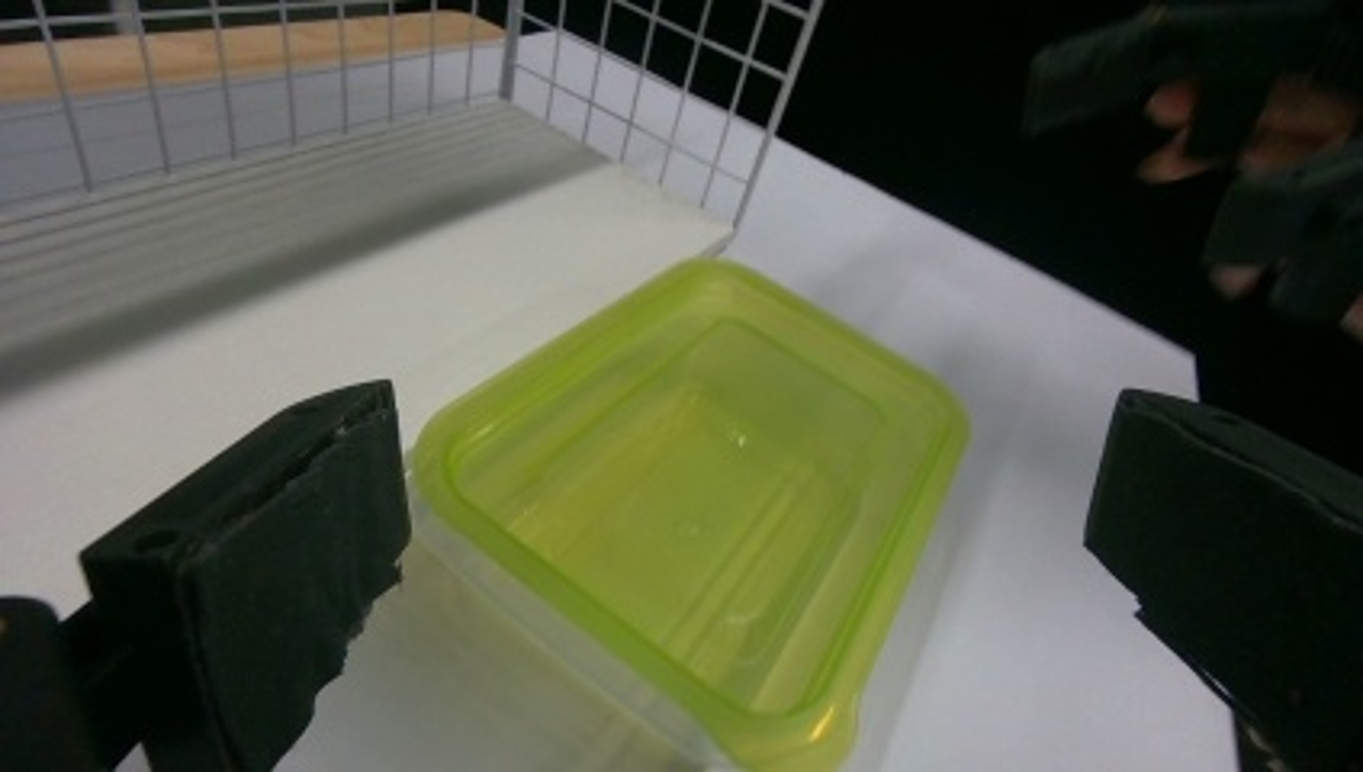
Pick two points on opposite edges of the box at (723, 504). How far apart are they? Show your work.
Actual size: about 11.3 cm
Opposite edges: (507, 374), (898, 609)
Size in the image = sqrt((898 - 507)^2 + (609 - 374)^2) = 456 px
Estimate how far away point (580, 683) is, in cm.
17.7
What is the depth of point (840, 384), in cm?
24.8
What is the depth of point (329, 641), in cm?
6.9
